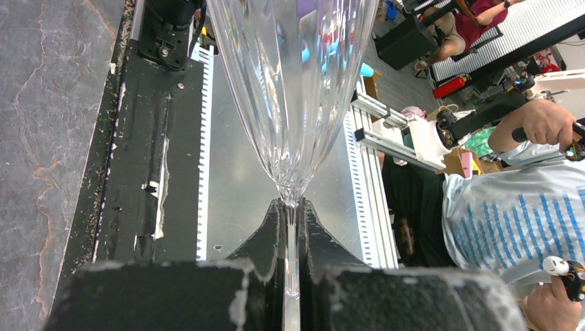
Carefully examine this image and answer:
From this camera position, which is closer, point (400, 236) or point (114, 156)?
point (114, 156)

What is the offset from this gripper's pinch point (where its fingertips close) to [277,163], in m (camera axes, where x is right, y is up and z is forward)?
(-0.005, 0.020, -0.044)

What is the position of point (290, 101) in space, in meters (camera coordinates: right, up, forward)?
(-0.002, 0.021, 0.095)

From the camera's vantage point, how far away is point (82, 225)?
1.053 ft

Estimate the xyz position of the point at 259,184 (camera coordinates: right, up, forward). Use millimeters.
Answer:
(-63, -29, 493)

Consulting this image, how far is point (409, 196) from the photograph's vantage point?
1.031 m

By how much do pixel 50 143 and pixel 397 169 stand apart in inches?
36.47

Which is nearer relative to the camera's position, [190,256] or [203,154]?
[190,256]

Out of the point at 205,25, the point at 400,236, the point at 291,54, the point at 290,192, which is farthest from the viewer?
the point at 400,236

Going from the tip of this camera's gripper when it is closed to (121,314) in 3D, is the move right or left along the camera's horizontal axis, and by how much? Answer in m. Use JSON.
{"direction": "left", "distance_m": 0.016}

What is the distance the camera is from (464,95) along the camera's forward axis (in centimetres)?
407.9

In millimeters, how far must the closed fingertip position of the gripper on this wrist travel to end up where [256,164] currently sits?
362

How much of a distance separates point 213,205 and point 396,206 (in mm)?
802

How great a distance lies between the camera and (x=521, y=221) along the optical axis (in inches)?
31.16

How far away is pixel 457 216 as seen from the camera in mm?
920

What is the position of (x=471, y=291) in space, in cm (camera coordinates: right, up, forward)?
(1.9, -1.3, 3.2)

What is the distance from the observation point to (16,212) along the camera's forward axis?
0.949 feet

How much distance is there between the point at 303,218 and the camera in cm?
11.3

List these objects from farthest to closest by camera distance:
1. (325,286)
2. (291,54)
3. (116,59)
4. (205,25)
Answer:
1. (205,25)
2. (116,59)
3. (291,54)
4. (325,286)

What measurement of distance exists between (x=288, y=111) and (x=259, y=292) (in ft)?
0.216

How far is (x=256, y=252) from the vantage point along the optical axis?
8.1cm

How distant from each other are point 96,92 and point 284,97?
38.2cm

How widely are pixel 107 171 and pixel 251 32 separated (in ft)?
1.126

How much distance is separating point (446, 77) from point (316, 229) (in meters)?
4.463

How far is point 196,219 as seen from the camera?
0.402 metres

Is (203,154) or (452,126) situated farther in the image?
(452,126)

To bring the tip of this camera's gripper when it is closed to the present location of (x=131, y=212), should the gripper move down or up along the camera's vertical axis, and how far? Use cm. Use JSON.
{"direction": "down", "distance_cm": 3.6}
